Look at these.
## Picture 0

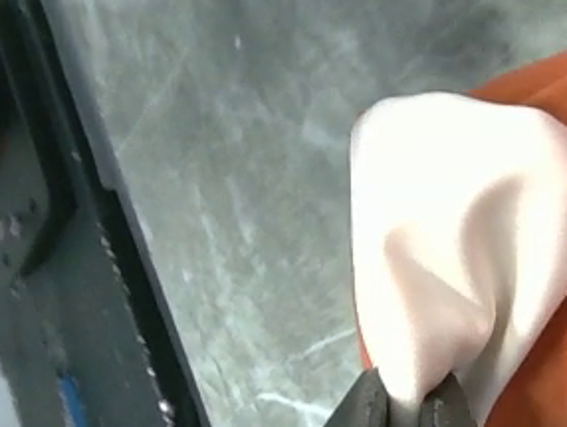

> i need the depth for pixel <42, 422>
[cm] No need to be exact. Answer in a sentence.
That's 34 cm.
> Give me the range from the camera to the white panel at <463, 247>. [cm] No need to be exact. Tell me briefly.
Maybe 13 cm.
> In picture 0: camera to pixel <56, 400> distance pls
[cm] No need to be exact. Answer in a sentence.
That's 33 cm.
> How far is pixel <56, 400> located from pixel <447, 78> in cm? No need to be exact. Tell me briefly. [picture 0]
Straight line: 23 cm.
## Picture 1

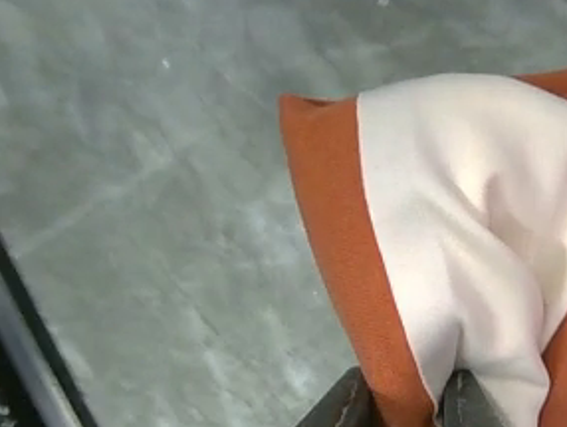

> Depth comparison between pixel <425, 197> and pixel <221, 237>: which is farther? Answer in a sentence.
I think pixel <221, 237>.
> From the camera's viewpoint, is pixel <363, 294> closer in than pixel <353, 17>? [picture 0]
Yep
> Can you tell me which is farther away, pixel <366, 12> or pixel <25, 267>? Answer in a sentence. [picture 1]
Pixel <25, 267> is deeper.
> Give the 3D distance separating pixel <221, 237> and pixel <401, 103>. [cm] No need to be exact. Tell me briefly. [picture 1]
About 7 cm, straight-line.
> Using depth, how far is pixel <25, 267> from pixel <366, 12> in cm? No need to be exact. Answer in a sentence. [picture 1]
I get 11 cm.
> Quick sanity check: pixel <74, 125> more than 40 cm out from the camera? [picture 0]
Nope
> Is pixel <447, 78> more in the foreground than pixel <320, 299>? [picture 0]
Yep
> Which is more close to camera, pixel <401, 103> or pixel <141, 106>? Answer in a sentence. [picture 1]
Pixel <401, 103> is closer to the camera.
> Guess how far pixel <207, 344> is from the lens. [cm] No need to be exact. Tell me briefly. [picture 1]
Depth: 19 cm.
